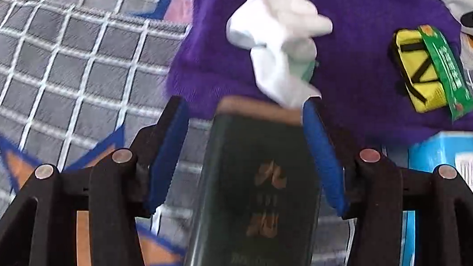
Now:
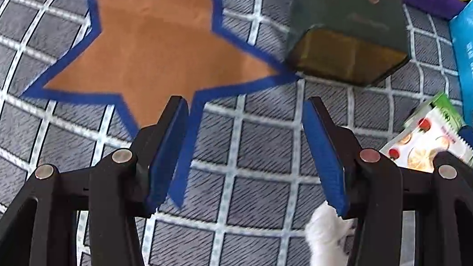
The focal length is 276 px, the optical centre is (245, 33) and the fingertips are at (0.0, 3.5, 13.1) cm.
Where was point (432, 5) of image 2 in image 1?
[391, 129]
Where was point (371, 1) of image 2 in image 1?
[267, 234]
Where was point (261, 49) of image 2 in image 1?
[164, 237]
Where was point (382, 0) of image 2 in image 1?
[280, 227]
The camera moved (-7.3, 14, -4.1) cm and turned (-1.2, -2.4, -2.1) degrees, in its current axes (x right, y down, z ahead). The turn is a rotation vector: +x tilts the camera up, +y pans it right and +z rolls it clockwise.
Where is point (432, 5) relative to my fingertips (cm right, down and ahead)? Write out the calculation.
Match in image 1: (391, 129)
Lens distortion: too large to triangulate
Depth ≈ 26.5 cm
Right of the camera ≈ 21.5 cm
Down from the camera ≈ -3.2 cm
From the fingertips = (right, down, depth) - fingertips = (21.5, -3.2, 26.5) - (0.0, 3.5, 13.1) = (21.5, -6.7, 13.4) cm
Between the fingers? no
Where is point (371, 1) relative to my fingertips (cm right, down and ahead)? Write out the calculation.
Match in image 1: (267, 234)
Lens distortion: too large to triangulate
Depth ≈ 17.6 cm
Right of the camera ≈ 8.7 cm
Down from the camera ≈ -2.2 cm
From the fingertips = (right, down, depth) - fingertips = (8.7, -2.2, 17.6) - (0.0, 3.5, 13.1) = (8.7, -5.7, 4.5) cm
Between the fingers? no
